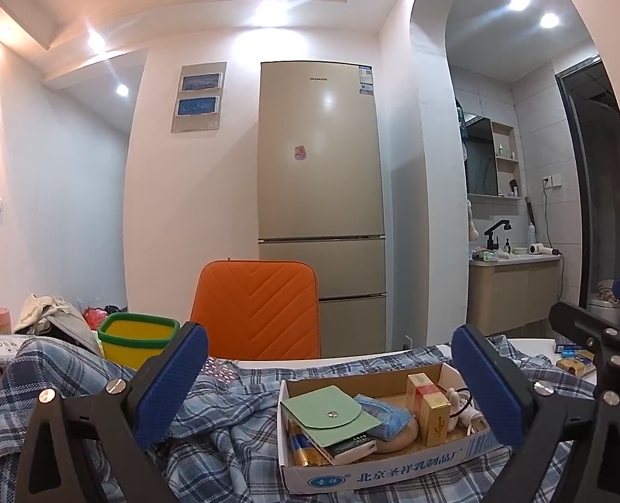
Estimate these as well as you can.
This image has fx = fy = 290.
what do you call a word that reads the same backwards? a palindrome
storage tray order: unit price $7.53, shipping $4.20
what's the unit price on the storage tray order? The unit price is $7.53.
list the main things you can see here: fridge, chair, bin, plaid cloth, box of small items, sink
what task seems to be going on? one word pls Tidying
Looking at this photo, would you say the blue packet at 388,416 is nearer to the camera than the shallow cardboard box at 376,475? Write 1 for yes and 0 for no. 0
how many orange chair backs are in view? just one
